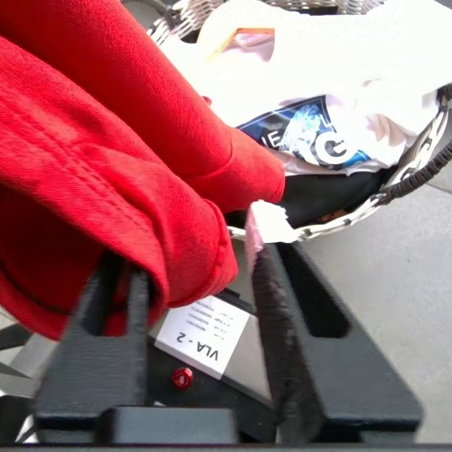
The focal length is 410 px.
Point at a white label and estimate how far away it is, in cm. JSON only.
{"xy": [203, 325], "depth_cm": 55.5}
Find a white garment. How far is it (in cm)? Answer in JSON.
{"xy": [323, 82], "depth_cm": 47.3}
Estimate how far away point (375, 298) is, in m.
0.75
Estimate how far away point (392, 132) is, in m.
0.45
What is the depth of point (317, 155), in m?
0.47
